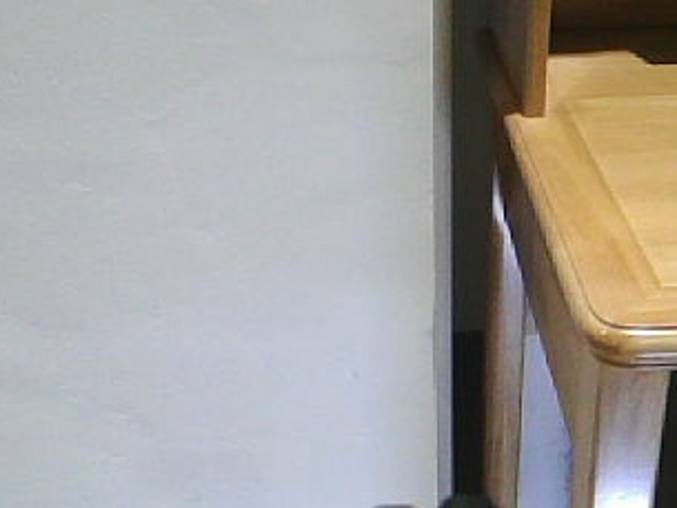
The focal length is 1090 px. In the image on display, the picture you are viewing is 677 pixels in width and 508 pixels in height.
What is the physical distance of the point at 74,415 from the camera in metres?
0.905

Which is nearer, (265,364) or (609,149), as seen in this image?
(609,149)

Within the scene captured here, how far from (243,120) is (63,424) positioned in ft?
0.995

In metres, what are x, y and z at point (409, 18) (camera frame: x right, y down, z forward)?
(0.049, -0.159, 0.754)

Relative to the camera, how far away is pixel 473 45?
95.9cm

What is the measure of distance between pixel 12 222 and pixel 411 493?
39.5 centimetres

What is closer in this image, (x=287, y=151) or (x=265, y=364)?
(x=287, y=151)

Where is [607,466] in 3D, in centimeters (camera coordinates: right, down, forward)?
(14.7, 11.7, 58.8)

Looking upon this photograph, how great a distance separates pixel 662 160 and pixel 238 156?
0.297 meters

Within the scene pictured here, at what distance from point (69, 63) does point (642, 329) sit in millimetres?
439

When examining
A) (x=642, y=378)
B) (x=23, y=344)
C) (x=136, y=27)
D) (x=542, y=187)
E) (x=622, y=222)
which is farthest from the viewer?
(x=23, y=344)

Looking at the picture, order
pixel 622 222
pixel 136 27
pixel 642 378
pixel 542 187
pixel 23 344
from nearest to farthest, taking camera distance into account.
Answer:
pixel 642 378 < pixel 622 222 < pixel 542 187 < pixel 136 27 < pixel 23 344

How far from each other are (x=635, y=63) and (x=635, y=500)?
1.361ft

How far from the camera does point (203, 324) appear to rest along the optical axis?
2.840ft

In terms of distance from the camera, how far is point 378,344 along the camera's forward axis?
0.876 meters

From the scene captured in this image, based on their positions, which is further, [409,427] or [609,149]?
[409,427]

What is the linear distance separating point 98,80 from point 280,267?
18.7 cm

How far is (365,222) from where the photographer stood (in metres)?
0.826

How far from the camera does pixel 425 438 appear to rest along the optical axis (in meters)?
0.918

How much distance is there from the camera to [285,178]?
80.9cm

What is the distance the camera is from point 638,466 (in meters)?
0.589

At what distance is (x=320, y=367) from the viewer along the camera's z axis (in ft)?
2.901

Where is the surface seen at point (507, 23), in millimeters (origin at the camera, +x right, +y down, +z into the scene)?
(129, -175, 840)
